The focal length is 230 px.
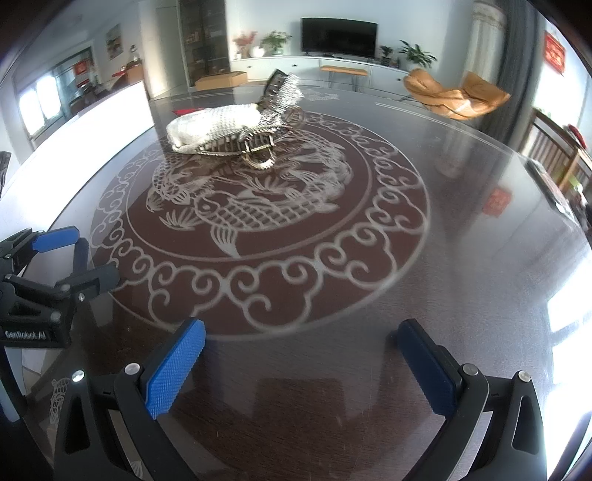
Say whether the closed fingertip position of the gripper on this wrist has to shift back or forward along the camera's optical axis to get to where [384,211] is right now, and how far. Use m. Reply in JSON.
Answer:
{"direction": "forward", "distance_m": 0.041}

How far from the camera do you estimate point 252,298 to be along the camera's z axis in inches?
4.99

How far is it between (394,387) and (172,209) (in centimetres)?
20.6

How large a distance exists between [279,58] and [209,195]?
10.493 ft

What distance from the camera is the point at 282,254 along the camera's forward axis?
14.5 cm

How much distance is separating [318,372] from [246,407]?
4.1 cm

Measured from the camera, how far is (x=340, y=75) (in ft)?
6.918

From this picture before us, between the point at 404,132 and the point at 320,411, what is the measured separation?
13.46 inches

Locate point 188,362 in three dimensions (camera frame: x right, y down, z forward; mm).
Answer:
(-51, 49, 85)

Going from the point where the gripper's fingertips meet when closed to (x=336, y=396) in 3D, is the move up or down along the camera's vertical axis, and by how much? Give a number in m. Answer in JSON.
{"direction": "down", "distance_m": 0.033}

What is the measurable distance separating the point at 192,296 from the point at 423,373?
13.0 centimetres

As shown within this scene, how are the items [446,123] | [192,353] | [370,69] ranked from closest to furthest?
[192,353]
[446,123]
[370,69]

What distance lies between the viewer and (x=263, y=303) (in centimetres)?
12.5

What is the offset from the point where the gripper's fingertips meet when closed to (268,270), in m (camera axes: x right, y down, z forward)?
(-0.021, -0.026, 0.009)

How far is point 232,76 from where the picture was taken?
2136mm

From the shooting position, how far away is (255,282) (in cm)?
13.3

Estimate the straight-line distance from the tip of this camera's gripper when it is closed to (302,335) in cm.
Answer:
1.6

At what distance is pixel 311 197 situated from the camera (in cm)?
17.7

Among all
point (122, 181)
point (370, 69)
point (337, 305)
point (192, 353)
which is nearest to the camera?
point (192, 353)

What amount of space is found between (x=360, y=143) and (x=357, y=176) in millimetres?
76

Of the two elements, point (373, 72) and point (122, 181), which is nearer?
point (122, 181)

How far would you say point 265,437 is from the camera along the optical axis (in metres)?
0.082

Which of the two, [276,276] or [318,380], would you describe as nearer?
[318,380]

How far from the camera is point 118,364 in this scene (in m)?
0.095

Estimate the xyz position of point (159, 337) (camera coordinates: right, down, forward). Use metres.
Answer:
(-0.083, 0.050, 0.109)

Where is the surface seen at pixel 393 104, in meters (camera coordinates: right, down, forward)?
(0.192, -0.310, 0.373)

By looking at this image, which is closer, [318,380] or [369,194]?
[318,380]
